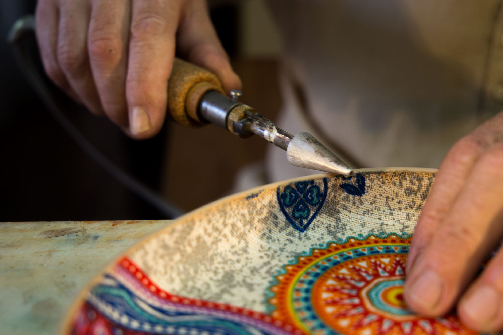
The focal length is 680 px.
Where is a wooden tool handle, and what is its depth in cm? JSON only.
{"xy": [189, 91], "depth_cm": 42.5}
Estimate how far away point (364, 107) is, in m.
0.612
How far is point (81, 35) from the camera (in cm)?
44.6
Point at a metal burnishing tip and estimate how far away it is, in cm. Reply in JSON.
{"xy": [314, 155], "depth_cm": 35.0}
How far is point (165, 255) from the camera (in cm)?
30.9
